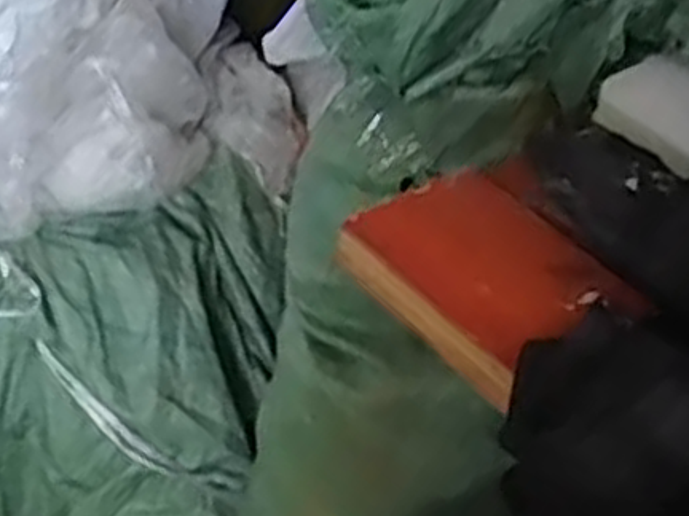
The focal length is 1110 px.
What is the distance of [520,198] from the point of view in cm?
72.4

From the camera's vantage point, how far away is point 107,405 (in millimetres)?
1319

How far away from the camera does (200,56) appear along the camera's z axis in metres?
1.555

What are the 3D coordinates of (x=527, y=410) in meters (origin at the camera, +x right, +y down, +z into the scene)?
(0.095, 0.079, 0.570)

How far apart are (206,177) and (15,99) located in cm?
25.7

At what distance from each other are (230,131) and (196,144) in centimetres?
8.2

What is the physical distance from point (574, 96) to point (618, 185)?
161 mm

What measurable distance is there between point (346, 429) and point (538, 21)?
0.439 metres

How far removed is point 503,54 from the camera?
35.33 inches

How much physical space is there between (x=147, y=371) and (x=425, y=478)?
39.8 centimetres

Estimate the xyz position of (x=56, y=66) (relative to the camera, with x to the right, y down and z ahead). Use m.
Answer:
(-0.338, -0.226, 1.327)

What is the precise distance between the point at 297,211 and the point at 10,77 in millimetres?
419

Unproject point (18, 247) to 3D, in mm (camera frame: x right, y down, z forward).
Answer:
(-372, -11, 1279)

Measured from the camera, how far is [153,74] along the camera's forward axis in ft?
4.477

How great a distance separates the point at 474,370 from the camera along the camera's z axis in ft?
2.121

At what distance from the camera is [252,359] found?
146.8 centimetres

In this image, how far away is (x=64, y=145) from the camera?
1292mm

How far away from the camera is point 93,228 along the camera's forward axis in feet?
4.311
